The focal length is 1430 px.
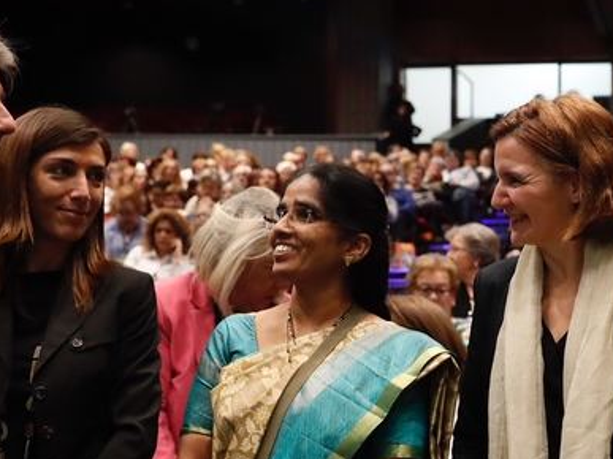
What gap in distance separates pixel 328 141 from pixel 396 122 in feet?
3.81

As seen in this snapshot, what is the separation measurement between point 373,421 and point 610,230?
21.9 inches

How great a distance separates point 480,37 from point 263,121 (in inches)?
148

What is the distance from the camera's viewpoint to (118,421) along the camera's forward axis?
2558 millimetres

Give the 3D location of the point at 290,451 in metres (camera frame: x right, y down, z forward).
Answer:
(-0.03, 0.39, 2.47)

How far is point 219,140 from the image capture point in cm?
1885

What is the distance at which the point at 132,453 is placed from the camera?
2521 millimetres

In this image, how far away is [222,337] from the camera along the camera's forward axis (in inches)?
105

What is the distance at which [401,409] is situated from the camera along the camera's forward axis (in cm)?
248

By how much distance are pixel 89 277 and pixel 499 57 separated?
20.4 meters

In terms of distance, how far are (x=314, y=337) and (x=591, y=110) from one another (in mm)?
656

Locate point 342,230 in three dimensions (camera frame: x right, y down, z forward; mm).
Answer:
(68, 2, 2676)

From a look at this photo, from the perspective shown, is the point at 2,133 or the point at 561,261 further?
the point at 561,261

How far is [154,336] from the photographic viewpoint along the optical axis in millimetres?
2648

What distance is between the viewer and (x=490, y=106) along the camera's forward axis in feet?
75.3

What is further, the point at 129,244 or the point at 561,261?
the point at 129,244

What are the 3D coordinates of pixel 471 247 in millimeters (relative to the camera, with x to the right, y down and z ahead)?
(789, 87, 6807)

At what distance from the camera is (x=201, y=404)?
8.65 ft

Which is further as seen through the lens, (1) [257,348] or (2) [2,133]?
(1) [257,348]

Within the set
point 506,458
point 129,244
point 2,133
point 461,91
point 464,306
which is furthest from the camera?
point 461,91

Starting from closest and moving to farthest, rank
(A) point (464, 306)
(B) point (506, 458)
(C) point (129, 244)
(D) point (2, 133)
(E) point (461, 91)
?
1. (D) point (2, 133)
2. (B) point (506, 458)
3. (A) point (464, 306)
4. (C) point (129, 244)
5. (E) point (461, 91)

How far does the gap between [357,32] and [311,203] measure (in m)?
17.3

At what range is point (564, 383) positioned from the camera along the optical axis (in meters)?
2.46
